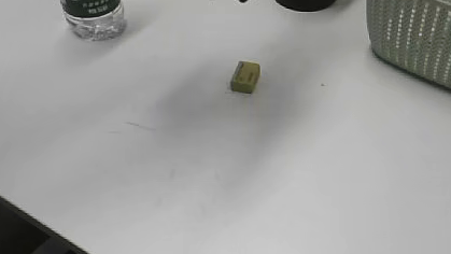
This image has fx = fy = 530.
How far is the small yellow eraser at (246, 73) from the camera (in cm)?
53.0
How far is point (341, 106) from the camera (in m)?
0.50
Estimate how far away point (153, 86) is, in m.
0.51
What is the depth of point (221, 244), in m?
0.40
